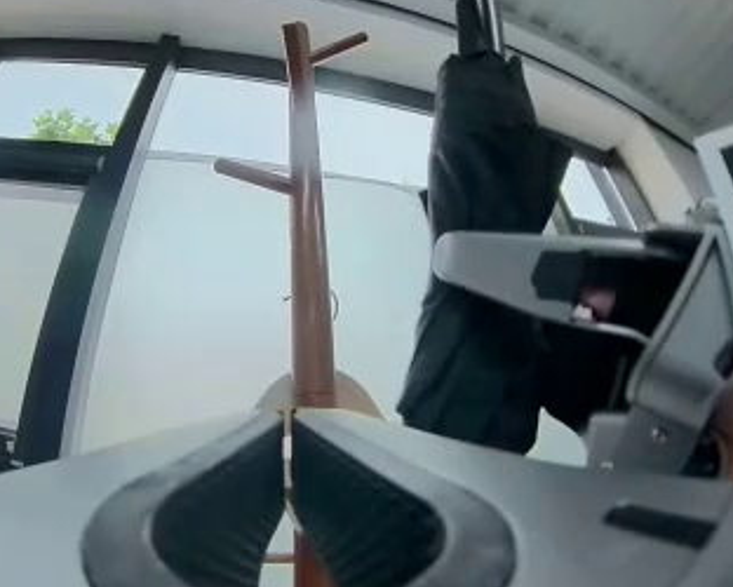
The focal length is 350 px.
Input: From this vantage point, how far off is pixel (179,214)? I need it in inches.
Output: Approximately 36.0 in
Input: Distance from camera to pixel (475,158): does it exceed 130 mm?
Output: Yes
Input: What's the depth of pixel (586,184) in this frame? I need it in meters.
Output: Approximately 1.962 m
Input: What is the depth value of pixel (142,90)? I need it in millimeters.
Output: Approximately 901 mm
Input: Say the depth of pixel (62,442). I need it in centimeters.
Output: Approximately 52.5 cm
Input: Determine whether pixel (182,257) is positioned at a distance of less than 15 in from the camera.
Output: No
